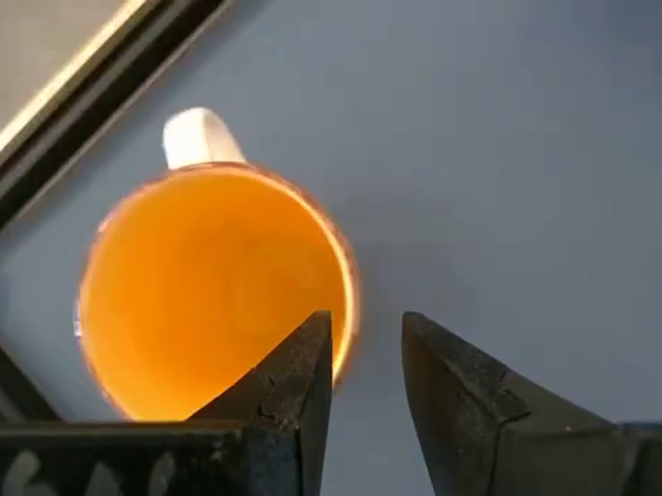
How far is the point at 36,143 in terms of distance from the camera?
0.235m

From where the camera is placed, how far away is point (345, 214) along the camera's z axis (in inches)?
9.04

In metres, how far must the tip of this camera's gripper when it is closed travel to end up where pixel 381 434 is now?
0.135

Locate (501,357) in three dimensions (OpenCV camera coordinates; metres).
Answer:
(0.083, 0.054, 0.218)

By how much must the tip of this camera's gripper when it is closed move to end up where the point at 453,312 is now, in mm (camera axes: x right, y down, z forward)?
(51, 12, 112)

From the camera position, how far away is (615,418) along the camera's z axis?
0.694 feet

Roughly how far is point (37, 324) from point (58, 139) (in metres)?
0.102

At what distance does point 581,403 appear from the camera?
0.701ft

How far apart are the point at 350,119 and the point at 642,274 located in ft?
0.529

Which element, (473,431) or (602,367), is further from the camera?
(602,367)

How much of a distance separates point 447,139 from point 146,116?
0.529ft

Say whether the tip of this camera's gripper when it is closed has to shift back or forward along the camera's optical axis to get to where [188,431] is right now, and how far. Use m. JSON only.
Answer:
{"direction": "back", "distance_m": 0.074}

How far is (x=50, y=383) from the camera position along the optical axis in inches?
9.47

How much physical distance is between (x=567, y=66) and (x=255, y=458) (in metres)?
0.247

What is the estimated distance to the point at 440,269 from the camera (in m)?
0.224

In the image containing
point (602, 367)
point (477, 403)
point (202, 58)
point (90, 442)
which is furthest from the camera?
point (202, 58)

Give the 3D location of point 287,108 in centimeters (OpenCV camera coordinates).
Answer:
(-2.3, -7.4, 23.5)

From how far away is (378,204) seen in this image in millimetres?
228

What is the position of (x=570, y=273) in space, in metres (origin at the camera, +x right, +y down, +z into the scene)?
(0.116, 0.012, 0.217)

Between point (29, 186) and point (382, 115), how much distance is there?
19.4cm

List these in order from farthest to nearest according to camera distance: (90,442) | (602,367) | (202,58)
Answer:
(202,58) > (602,367) > (90,442)

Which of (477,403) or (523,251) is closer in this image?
(477,403)

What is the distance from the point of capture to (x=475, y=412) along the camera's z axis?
0.066m

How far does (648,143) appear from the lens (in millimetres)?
216

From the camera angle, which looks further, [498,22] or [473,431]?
[498,22]

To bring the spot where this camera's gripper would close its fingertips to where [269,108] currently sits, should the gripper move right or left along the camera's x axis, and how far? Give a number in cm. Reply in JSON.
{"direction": "left", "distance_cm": 4.2}

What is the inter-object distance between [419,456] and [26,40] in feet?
4.208
